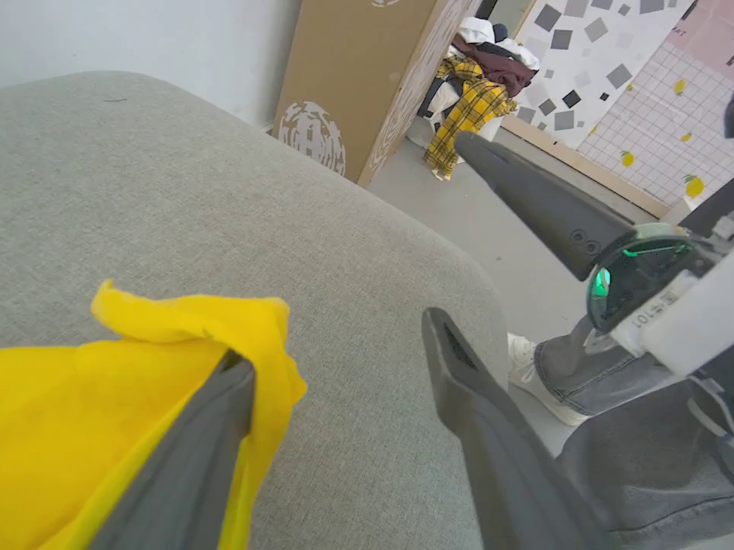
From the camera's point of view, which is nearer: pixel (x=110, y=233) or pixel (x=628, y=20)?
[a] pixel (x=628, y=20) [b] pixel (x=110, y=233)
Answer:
b
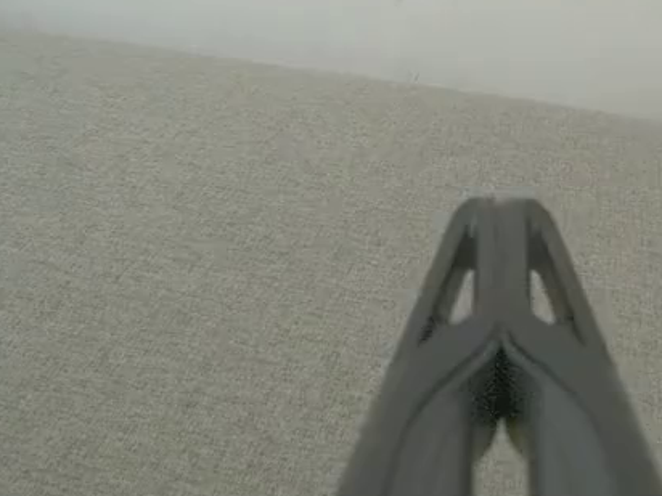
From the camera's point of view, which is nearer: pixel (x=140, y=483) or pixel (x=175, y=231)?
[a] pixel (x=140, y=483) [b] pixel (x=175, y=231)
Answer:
a
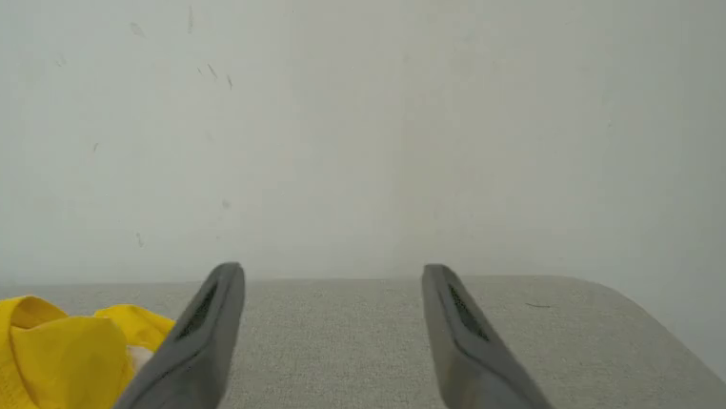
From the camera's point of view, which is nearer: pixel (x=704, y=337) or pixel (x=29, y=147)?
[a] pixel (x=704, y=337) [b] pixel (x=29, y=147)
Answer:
b
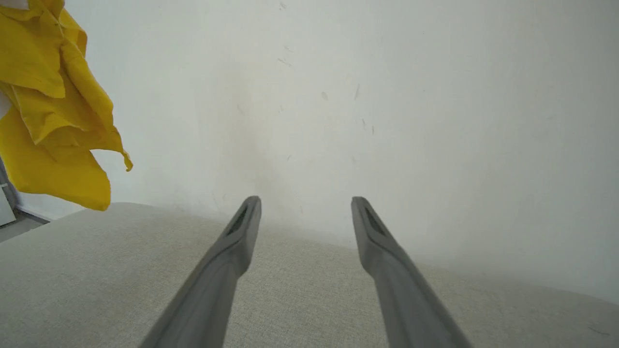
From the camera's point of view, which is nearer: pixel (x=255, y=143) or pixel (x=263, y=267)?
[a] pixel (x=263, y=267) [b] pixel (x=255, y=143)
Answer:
a
